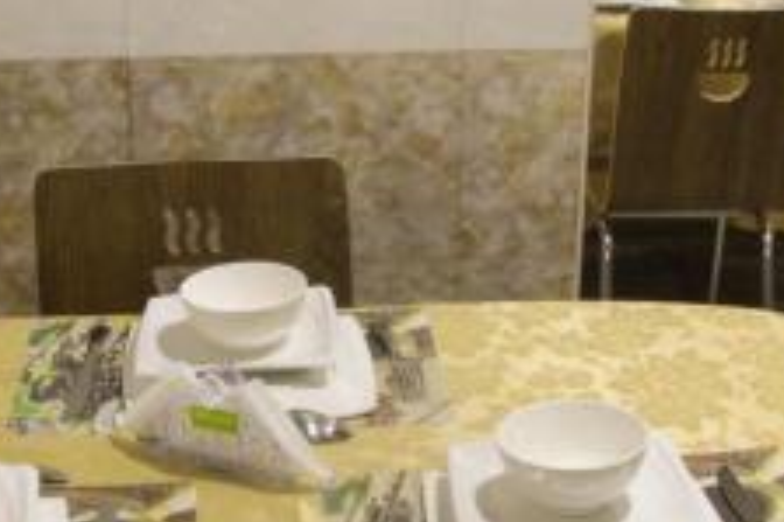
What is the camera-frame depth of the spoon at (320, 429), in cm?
146.9
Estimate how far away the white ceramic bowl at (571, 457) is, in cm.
130.5
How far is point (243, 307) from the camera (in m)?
1.601
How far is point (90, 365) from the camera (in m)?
1.582
